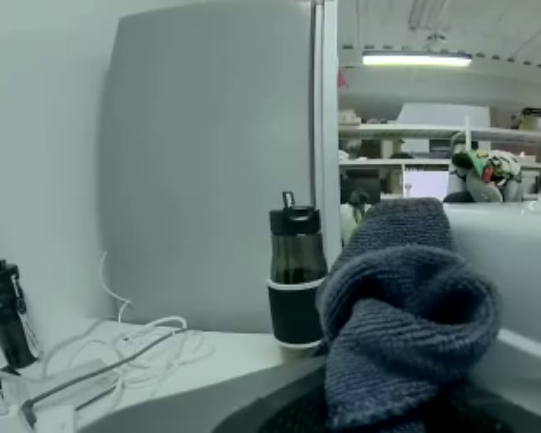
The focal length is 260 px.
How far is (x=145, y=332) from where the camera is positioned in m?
0.571

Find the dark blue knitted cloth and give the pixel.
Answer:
[400, 316]

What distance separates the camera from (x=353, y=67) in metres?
3.100

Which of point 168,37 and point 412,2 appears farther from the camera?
point 412,2

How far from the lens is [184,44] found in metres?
0.582

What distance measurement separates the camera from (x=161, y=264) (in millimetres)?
622

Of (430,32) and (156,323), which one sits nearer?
(156,323)

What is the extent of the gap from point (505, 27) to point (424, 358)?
3.470 metres

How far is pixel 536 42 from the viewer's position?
5.449 feet

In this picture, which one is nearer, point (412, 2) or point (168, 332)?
point (168, 332)

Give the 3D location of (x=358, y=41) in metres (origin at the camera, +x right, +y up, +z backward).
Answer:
(0.897, 2.133, -2.739)

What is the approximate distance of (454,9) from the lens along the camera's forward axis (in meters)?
1.756

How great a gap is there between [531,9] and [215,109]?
304.6 cm

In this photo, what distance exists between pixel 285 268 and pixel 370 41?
11.022 feet

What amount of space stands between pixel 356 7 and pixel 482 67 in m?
1.822

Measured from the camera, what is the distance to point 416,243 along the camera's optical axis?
0.271 ft

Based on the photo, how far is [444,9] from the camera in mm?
1739

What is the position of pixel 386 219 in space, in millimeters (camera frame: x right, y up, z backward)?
(42, -1, -90)
